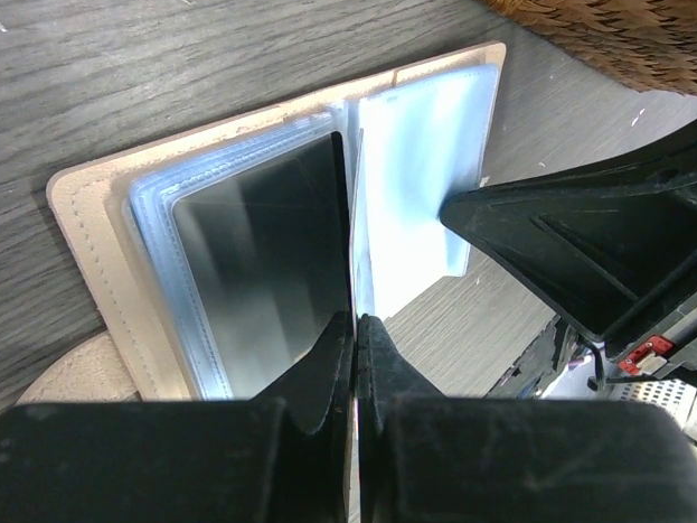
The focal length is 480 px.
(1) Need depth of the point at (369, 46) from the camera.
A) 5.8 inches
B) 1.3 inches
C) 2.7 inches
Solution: A) 5.8 inches
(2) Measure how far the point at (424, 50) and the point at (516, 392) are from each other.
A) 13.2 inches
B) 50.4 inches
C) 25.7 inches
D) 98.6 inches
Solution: A) 13.2 inches
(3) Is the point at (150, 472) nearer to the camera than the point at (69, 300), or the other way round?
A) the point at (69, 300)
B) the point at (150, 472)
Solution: B) the point at (150, 472)
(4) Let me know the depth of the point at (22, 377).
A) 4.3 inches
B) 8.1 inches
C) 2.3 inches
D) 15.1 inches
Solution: A) 4.3 inches
